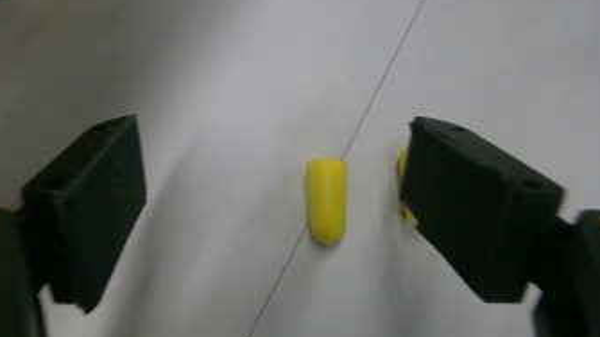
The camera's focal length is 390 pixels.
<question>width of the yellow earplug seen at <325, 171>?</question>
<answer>0.010 meters.</answer>
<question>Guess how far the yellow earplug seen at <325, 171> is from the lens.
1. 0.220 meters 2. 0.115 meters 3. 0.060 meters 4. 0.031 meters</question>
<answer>2.</answer>
